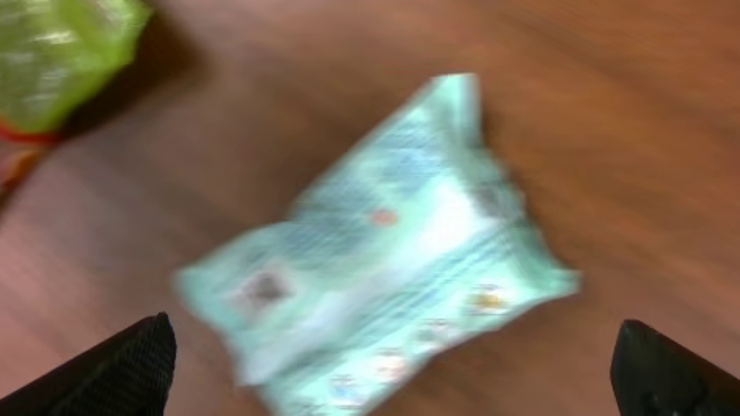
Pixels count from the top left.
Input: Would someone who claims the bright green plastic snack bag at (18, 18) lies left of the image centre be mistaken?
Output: no
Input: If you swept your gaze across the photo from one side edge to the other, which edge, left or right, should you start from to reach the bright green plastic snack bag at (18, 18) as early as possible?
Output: left
